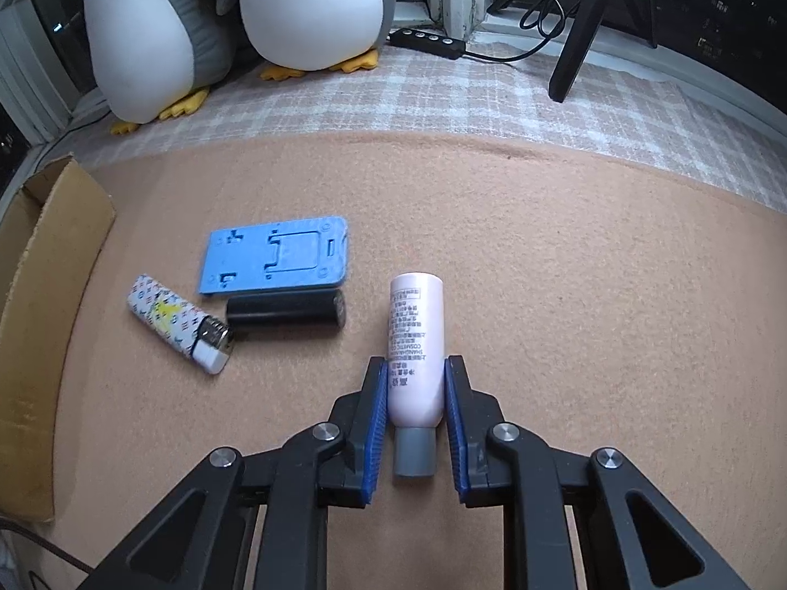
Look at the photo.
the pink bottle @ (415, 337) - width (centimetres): 1.9
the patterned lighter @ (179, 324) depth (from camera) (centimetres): 13.3
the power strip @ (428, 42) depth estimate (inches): 9.4
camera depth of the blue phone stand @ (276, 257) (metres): 0.151
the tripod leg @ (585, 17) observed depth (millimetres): 159
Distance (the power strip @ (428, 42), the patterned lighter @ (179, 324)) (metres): 0.275
